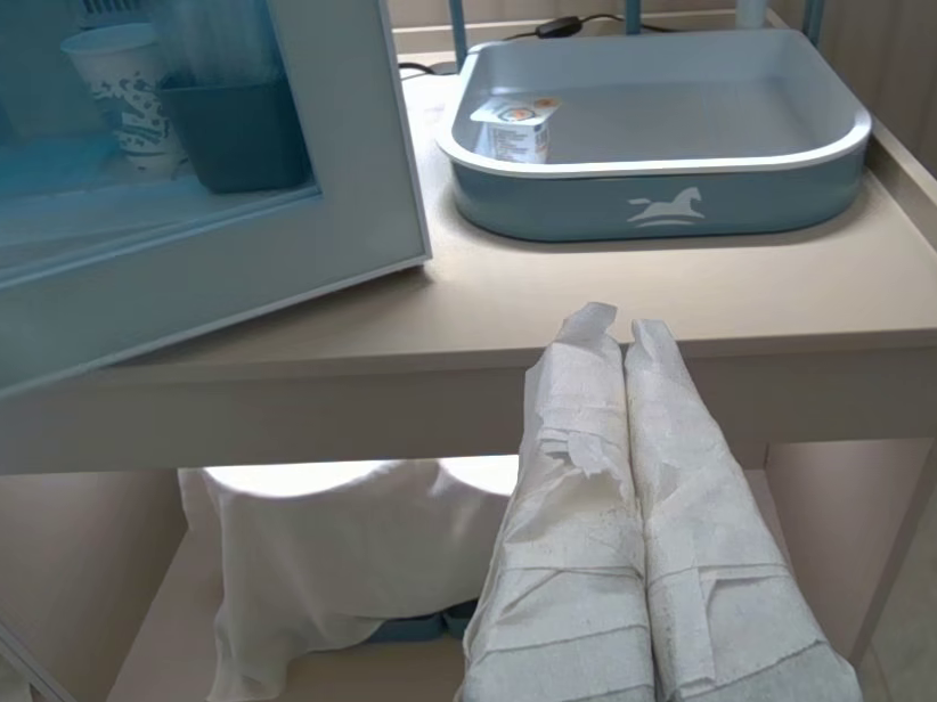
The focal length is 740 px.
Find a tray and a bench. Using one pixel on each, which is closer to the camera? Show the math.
Tray: at (661, 194), depth ~ 53.4 cm
Bench: at (735, 308), depth ~ 48.1 cm
Compare the depths: 48.1 < 53.4
Answer: bench
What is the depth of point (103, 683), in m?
0.836
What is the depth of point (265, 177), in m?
0.529
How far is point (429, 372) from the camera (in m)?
0.476
